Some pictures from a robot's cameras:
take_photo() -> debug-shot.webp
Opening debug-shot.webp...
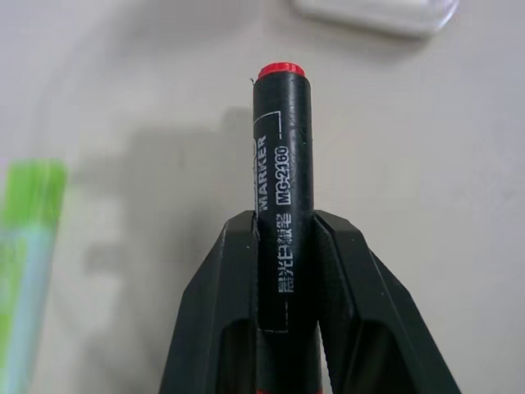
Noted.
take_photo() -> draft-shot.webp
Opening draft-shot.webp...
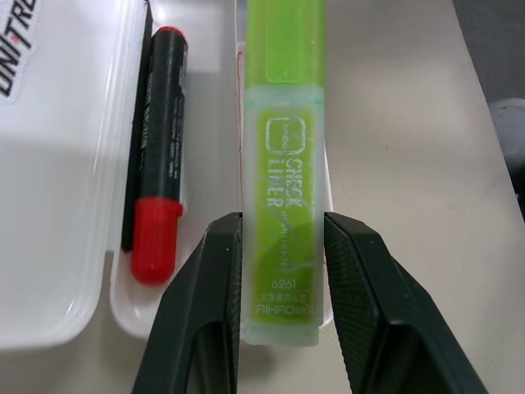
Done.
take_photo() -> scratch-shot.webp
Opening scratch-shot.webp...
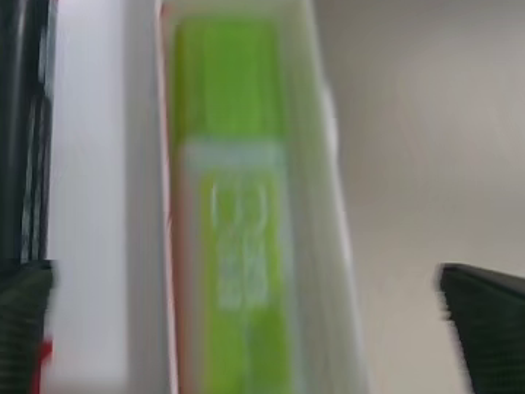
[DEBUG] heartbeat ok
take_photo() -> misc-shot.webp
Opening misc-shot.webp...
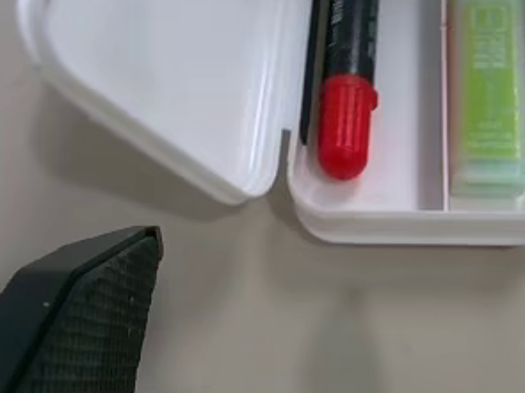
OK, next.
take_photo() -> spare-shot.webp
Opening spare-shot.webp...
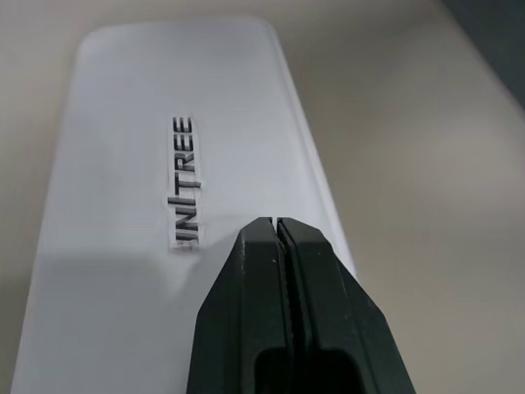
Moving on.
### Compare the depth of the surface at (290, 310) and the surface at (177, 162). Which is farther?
the surface at (177, 162)

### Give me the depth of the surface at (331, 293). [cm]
6.7cm

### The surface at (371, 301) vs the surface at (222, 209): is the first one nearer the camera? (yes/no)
yes

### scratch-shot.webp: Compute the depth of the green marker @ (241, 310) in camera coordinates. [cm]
11.7cm

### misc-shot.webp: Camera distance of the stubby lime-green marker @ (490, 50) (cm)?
23.2cm

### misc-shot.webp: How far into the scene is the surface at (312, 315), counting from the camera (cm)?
20.7cm

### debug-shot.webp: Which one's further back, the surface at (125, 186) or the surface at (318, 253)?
the surface at (125, 186)

